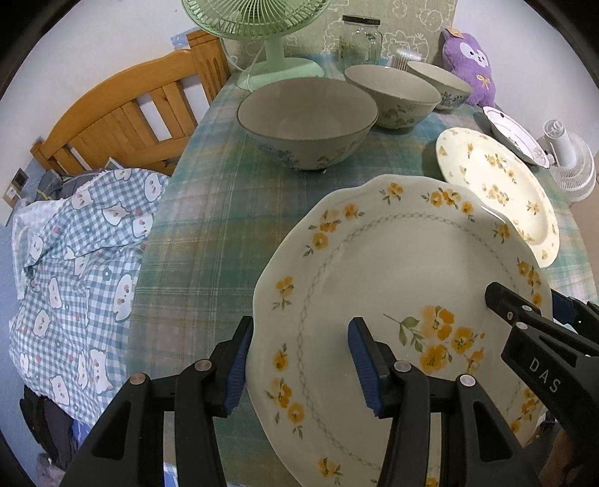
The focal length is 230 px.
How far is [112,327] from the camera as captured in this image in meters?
0.33

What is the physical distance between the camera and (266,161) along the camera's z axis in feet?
0.77

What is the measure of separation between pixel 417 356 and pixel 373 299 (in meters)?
0.05

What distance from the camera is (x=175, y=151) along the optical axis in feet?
2.00

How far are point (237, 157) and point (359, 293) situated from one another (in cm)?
20.9

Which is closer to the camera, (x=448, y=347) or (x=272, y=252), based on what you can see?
(x=448, y=347)

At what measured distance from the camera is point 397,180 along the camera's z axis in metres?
0.14

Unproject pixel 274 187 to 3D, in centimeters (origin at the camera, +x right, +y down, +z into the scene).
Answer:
(-2.8, -7.3, 21.9)

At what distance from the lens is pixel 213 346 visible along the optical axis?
0.16 metres

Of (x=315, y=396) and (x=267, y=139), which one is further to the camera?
(x=267, y=139)

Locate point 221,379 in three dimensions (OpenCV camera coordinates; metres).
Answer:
(-0.028, 0.042, 0.070)

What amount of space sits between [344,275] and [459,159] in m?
0.22

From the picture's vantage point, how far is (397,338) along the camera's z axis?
0.419 ft

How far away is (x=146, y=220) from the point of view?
0.48 m

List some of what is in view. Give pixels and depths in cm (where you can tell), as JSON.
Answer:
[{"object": "green fan", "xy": [270, 41]}, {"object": "round cream flowered plate", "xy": [498, 187]}, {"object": "wooden chair", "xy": [124, 124]}, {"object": "purple plush toy", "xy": [470, 64]}, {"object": "glass jar", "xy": [361, 38]}, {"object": "plaid tablecloth", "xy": [210, 225], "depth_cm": 20.5}]

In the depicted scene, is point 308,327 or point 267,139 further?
point 267,139

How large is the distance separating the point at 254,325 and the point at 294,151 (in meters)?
0.13

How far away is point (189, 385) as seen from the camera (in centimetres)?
6.1
